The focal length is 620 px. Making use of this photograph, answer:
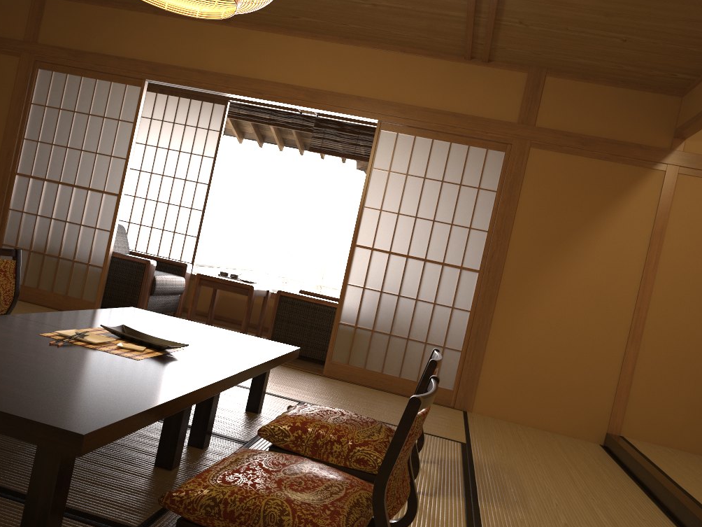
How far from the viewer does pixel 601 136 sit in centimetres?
436

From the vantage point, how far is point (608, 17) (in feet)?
11.4

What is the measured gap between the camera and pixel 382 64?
4628 millimetres

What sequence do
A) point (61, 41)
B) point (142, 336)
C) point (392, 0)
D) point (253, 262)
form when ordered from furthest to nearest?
point (253, 262) > point (61, 41) > point (392, 0) > point (142, 336)

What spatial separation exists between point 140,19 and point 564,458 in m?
4.46

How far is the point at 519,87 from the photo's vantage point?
446 centimetres

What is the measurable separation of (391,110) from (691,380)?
9.21 ft

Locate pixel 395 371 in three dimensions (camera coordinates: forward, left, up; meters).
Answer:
(7.65, -0.55, -1.33)

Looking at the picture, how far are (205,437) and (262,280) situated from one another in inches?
274

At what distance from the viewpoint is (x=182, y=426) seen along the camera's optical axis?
2197mm

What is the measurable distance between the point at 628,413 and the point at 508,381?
2.72ft

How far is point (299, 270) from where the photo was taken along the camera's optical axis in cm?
1265

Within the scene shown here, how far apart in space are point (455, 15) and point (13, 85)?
363 cm

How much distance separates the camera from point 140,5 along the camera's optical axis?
495cm

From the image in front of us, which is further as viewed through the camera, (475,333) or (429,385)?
(475,333)

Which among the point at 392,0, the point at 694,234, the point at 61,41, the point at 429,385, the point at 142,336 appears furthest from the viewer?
the point at 61,41

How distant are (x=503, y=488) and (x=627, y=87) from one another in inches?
117

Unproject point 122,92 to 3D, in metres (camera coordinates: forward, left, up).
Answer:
(8.33, 3.07, 2.28)

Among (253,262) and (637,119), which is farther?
(253,262)

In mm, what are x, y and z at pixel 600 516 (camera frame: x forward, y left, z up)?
(2717, -1099, -1113)

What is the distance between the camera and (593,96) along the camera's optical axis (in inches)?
172

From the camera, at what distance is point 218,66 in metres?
4.83

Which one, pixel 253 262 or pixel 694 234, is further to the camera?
pixel 253 262
